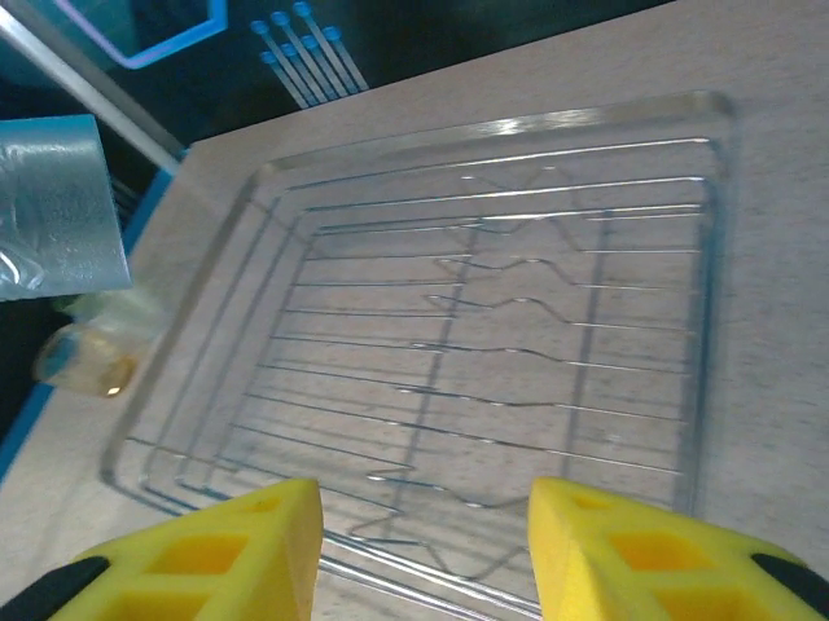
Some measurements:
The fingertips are 25.8 cm off the countertop.
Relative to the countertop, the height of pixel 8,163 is 29.6 cm.
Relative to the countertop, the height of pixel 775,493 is 0.0 cm.
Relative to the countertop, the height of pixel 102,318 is 6.9 cm.
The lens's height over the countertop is 34.5 cm.
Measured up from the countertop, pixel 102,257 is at 25.3 cm.
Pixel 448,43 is 2.6 cm above the countertop.
